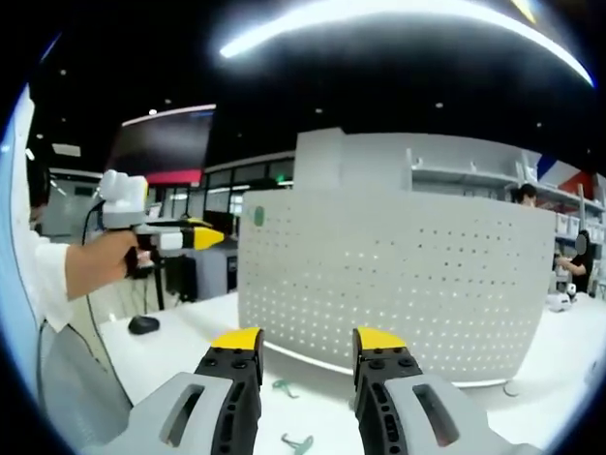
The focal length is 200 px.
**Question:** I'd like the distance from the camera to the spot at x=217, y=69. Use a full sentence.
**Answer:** The z-distance from the camera to the spot at x=217, y=69 is 1667 mm.

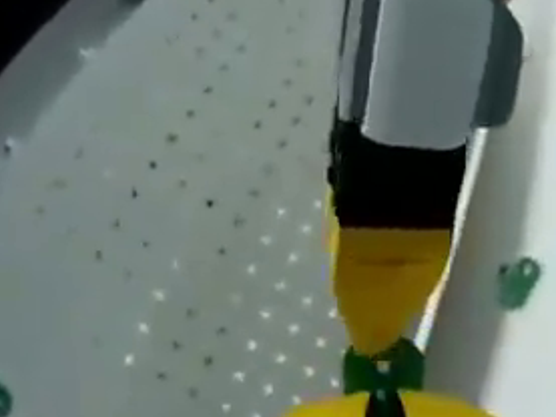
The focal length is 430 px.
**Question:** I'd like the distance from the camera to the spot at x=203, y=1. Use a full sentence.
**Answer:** The z-distance from the camera to the spot at x=203, y=1 is 348 mm.

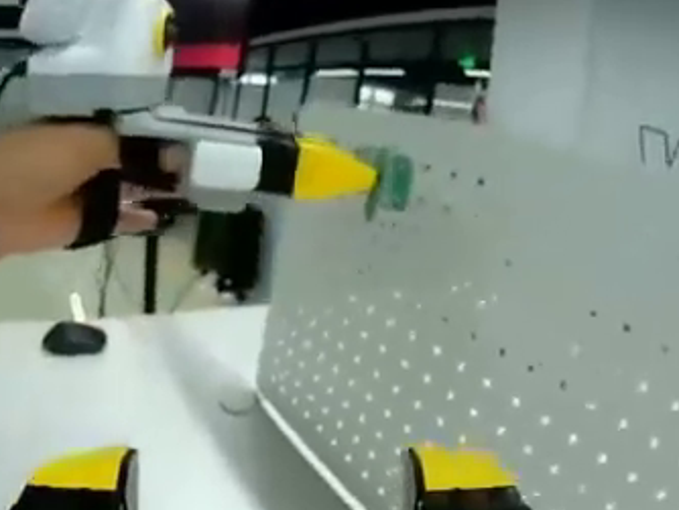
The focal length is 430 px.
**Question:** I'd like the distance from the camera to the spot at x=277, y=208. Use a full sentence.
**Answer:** The z-distance from the camera to the spot at x=277, y=208 is 2663 mm.

